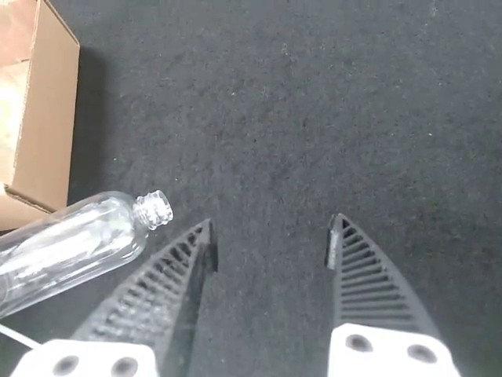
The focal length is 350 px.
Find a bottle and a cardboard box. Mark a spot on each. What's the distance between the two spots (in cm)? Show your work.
Bottle: at (91, 237), depth ≈ 18.9 cm
Cardboard box: at (39, 47), depth ≈ 24.3 cm
Gap across the image ≈ 13.5 cm
Depth gap = 24.3 − 18.9 = 5.4 cm
Distance = √(gap across the image² + depth gap²) = √(13.5² + 5.4²) = 14.5 cm
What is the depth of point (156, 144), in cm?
24.7
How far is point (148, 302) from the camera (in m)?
0.09
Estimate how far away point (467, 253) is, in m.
0.18
